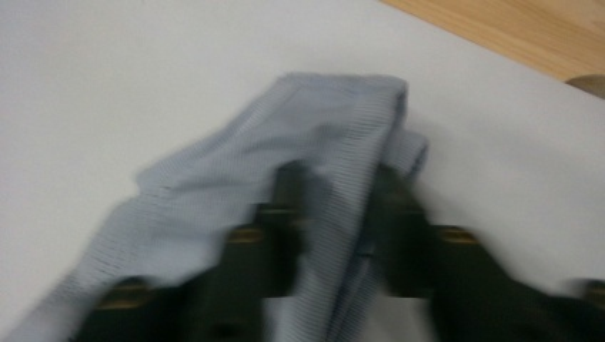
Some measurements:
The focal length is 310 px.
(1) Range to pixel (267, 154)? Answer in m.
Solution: about 0.132 meters
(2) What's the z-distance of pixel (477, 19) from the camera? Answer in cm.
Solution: about 19.9 centimeters
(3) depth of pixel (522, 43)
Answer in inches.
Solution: about 7.4 inches
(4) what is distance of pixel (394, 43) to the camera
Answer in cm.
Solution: about 17.7 centimeters
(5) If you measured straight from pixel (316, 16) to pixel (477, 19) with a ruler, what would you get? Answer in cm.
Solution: about 10.5 centimeters
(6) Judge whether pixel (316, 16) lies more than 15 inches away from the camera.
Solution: nope
